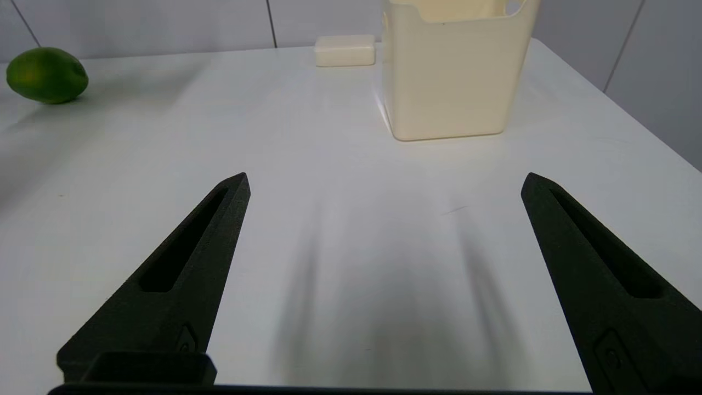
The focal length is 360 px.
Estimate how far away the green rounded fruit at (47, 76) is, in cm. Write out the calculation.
Real span ~ 6.6 cm
Opposite edges: (47, 47), (47, 103)
Span in the image = 103 - 47 = 56 px
Distance from the camera = focal length * real span / span in the image = 360 * 6.6 / 56 = 42.4 cm
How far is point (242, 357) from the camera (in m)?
0.20
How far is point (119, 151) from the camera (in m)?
0.37
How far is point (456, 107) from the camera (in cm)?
33.9
